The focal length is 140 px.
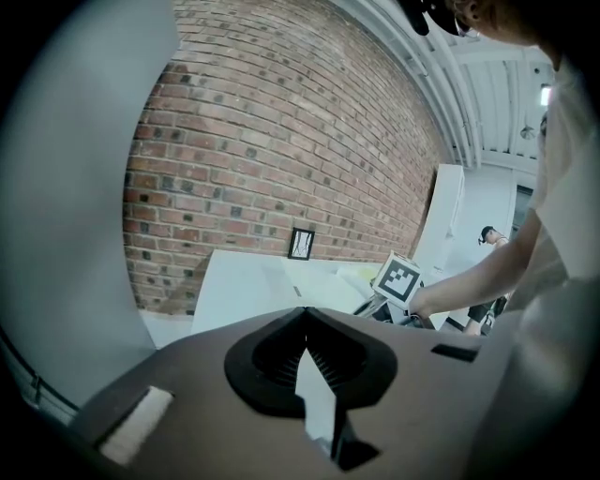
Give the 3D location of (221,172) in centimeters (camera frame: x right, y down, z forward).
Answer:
(-30.0, -24.5, 45.7)

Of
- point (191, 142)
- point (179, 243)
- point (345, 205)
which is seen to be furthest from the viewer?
point (345, 205)

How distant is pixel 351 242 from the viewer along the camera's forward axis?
2.860 ft

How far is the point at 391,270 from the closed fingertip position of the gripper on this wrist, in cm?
16.2

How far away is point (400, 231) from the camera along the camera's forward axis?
113.7cm

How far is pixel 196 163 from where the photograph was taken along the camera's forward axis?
1.332 feet

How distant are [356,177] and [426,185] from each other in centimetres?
109.8

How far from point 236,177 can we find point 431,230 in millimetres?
1734

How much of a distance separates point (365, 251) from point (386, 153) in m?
0.699

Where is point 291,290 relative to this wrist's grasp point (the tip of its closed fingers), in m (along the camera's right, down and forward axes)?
(-0.045, 0.114, 0.326)

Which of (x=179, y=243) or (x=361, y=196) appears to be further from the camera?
(x=361, y=196)

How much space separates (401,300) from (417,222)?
5.098ft

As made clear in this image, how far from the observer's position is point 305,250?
0.700 metres

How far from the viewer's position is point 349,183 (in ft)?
2.371

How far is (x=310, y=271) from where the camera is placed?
24.05 inches

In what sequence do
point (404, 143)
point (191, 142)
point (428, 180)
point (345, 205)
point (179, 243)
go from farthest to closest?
1. point (428, 180)
2. point (404, 143)
3. point (345, 205)
4. point (179, 243)
5. point (191, 142)

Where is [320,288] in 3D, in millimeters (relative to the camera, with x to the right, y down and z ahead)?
(64, 184, 496)

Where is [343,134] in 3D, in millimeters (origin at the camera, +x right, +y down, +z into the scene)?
(207, -526, 613)

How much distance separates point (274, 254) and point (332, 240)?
33.8 cm

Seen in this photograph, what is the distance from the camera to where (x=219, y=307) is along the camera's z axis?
11.02 inches

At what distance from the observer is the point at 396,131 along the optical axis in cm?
76.0

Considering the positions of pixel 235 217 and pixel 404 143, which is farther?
pixel 404 143

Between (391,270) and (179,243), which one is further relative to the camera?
(179,243)

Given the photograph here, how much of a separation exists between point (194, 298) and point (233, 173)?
592 mm

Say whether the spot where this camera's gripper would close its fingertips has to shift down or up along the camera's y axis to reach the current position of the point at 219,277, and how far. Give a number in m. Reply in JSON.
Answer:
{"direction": "down", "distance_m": 0.066}

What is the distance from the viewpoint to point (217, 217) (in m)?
0.502

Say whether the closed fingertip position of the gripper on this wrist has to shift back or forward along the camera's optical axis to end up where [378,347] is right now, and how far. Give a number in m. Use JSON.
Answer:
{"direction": "back", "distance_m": 0.063}
